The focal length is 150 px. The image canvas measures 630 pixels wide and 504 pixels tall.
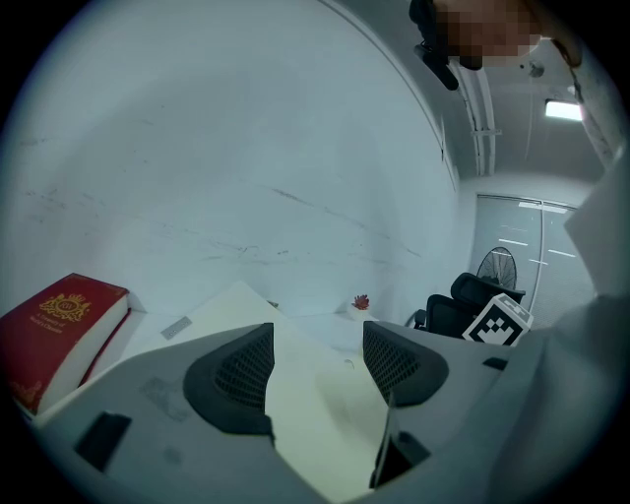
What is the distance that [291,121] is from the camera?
28.6cm

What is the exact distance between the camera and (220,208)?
248mm

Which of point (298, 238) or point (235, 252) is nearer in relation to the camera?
point (235, 252)

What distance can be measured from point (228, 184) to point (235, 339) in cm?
28.5

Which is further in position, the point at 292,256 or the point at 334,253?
the point at 334,253

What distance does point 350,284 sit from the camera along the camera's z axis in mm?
497

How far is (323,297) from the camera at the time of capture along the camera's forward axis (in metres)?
0.43

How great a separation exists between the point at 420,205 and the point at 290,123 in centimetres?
82.6

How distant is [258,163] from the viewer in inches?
10.66

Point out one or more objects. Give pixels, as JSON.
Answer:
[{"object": "flat cream envelope", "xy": [315, 403]}]

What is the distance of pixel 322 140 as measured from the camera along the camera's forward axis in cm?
34.1

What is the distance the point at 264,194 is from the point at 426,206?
3.278 ft

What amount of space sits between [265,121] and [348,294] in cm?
55.1

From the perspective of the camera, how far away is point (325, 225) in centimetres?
39.4

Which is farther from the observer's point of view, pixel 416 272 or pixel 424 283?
pixel 424 283

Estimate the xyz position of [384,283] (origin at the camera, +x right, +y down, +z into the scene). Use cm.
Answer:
(30.6, 14.9, 63.2)

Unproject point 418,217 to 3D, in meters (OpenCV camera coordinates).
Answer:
(0.594, -0.200, 0.756)

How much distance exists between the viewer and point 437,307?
1.841 feet
